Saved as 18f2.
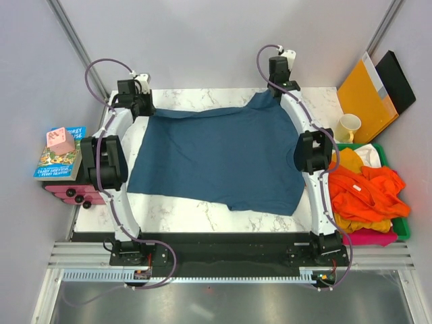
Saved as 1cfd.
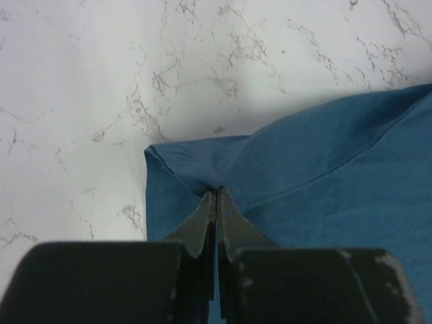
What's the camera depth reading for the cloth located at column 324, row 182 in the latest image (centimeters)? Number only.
26.3
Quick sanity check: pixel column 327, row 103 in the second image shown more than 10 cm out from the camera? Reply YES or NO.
YES
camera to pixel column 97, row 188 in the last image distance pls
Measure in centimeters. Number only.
23.7
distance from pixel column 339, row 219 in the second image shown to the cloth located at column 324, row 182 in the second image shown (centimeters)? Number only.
4.1
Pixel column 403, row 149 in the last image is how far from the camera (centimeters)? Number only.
27.1
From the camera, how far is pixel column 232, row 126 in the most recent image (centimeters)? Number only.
25.4
